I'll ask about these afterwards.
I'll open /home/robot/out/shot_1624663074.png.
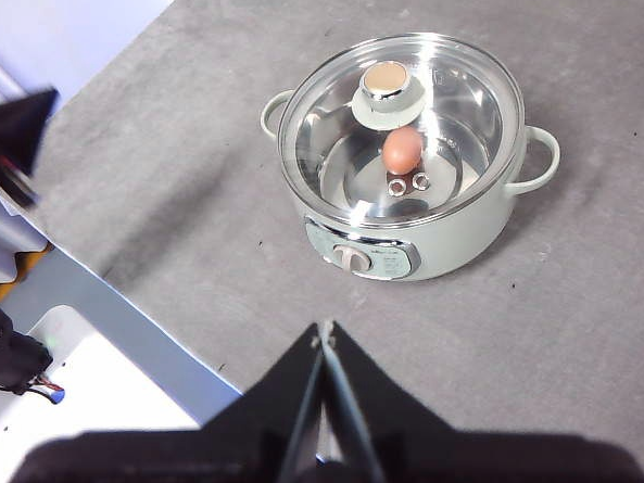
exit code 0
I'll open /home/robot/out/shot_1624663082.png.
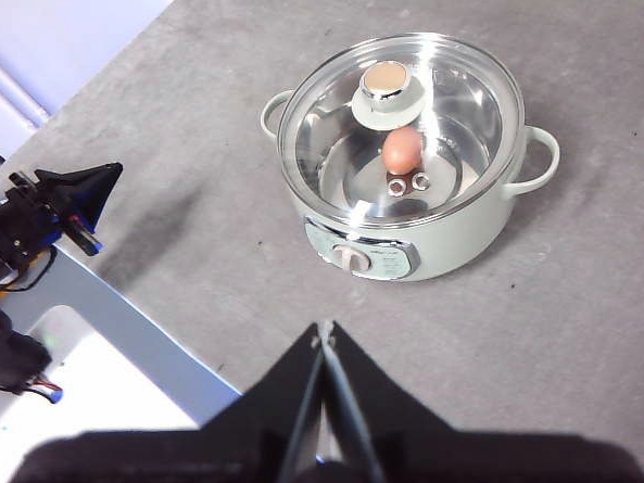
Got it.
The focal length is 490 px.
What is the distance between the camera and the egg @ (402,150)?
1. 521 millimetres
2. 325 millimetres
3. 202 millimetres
1. 521 millimetres
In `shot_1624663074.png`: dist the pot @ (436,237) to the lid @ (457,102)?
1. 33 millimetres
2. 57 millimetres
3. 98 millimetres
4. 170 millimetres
4. 170 millimetres
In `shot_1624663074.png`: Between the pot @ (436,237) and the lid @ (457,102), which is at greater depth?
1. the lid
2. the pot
1. the lid
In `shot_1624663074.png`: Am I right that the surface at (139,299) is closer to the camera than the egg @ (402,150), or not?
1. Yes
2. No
2. No
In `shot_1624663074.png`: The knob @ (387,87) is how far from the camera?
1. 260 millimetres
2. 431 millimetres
2. 431 millimetres
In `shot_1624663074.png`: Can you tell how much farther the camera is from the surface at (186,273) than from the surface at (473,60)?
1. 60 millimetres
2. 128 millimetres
2. 128 millimetres
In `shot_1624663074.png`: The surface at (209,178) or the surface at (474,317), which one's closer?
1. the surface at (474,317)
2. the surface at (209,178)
1. the surface at (474,317)
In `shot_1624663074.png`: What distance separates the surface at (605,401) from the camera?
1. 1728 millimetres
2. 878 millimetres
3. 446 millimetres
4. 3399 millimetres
3. 446 millimetres
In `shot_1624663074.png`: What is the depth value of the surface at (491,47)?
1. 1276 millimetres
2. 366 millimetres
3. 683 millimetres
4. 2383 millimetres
3. 683 millimetres
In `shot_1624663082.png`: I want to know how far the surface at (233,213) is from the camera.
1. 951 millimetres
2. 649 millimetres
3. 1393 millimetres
2. 649 millimetres
